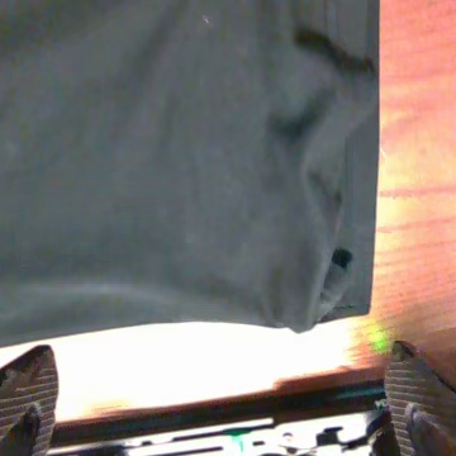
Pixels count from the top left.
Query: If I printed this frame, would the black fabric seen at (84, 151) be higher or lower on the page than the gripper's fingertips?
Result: higher
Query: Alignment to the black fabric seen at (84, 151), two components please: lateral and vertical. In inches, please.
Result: left: 3.1 in / up: 0.5 in
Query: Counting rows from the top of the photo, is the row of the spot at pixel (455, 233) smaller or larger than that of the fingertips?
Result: smaller
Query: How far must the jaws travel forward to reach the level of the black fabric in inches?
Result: 6.3 in
